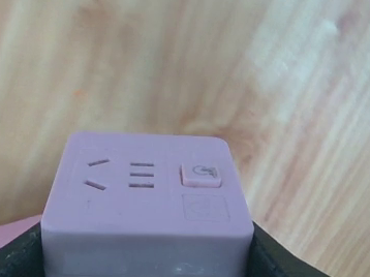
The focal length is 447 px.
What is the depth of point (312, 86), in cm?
22.2
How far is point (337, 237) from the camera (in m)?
0.24
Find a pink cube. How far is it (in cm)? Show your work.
Location: (144, 199)
Edges: (43, 248), (248, 254)
Apparent size = √((248 - 43)² + (254 - 248)²) = 205 px
True size ≈ 5.7 cm
Depth = focal length · true size / apparent size = 447 · 5.7 / 205 = 12.4 cm
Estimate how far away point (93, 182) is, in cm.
13.7
